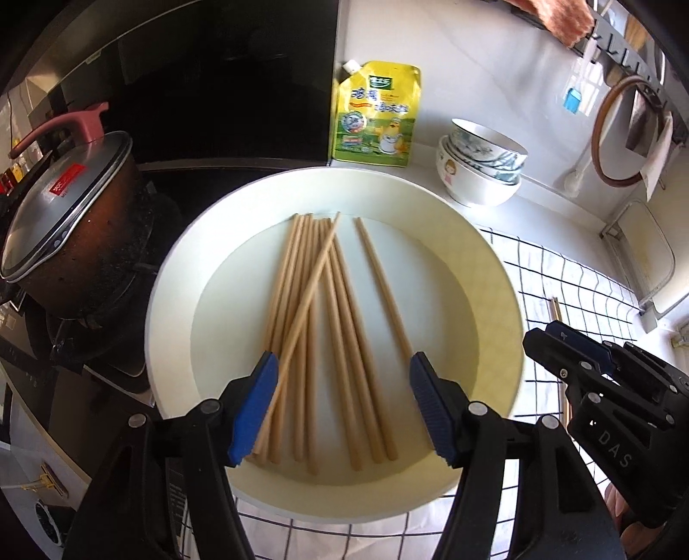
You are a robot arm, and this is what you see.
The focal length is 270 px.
Prompt: Point (318, 403) or point (468, 403), which one's closer? Use a full sentence.
Response: Of the two, point (468, 403) and point (318, 403), the one nearest the camera is point (468, 403).

Prompt: What's the depth of point (161, 241) in this frame in centimetres? A rough figure will do. Use a full sentence.
Response: Seen from the camera, point (161, 241) lies at a depth of 22 centimeters.

Prompt: What's the depth to point (460, 308) in centimetres? A rough figure will do. Use a full sentence.
Response: Point (460, 308) lies at roughly 24 centimeters from the camera.

